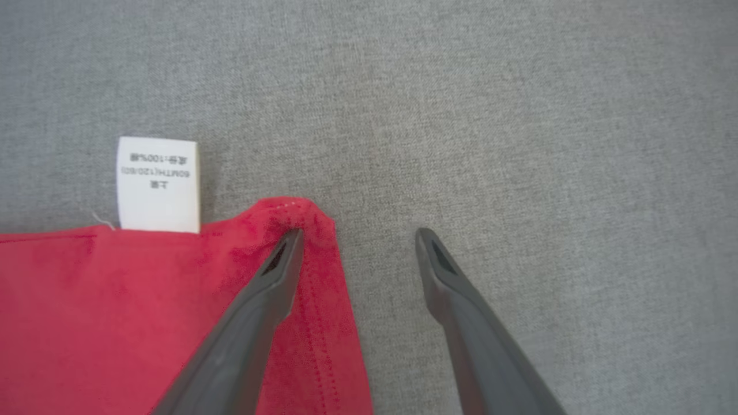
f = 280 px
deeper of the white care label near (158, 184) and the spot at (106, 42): The spot at (106, 42).
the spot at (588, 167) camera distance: 0.113 m.
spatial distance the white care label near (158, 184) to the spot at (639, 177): 0.186 m.
